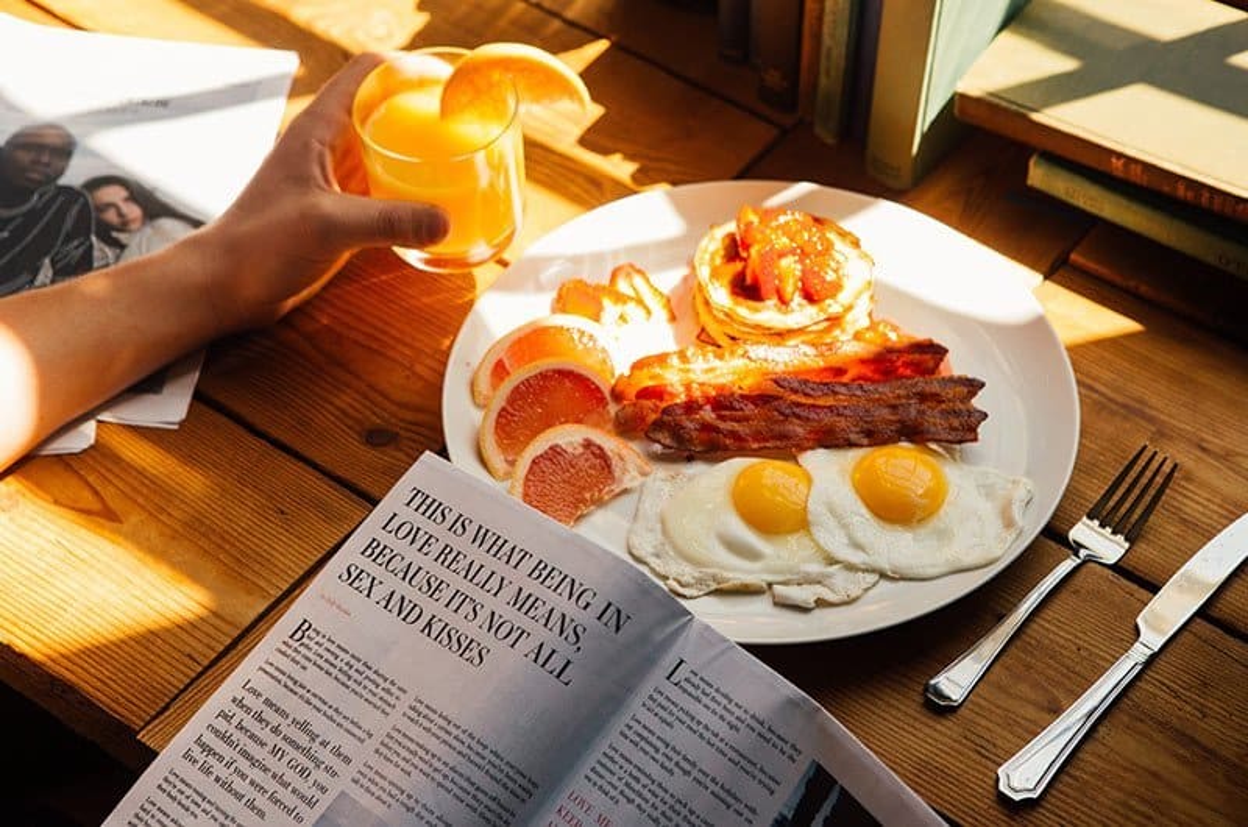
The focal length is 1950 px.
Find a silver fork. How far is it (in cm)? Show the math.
Pixel: (1089, 543)
Endpoints: (936, 702), (1167, 459)
Size in the image = √((1167 - 936)² + (702 - 459)²) = 335 px
Real size ≈ 14.1 cm
Depth = focal length × real size / size in the image = 1950 × 14.1 / 335 = 82.1 cm
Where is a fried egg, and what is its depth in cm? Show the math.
Pixel: (738, 535)
Endpoints: (638, 504), (875, 576)
Size in the image = √((875 - 638)² + (576 - 504)²) = 248 px
Real size ≈ 10.3 cm
Depth = focal length × real size / size in the image = 1950 × 10.3 / 248 = 81.0 cm
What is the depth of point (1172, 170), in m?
0.870
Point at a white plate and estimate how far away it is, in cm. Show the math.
Pixel: (905, 294)
Endpoints: (484, 294), (1078, 420)
Size in the image = √((1078 - 484)² + (420 - 294)²) = 607 px
Real size ≈ 27.8 cm
Depth = focal length × real size / size in the image = 1950 × 27.8 / 607 = 89.3 cm
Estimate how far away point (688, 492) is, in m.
0.825
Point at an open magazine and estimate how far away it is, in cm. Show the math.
Pixel: (506, 698)
Endpoints: (231, 679), (943, 823)
Size in the image = √((943 - 231)² + (823 - 679)²) = 726 px
Real size ≈ 27.6 cm
Depth = focal length × real size / size in the image = 1950 × 27.6 / 726 = 74.1 cm
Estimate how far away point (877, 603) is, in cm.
79.1
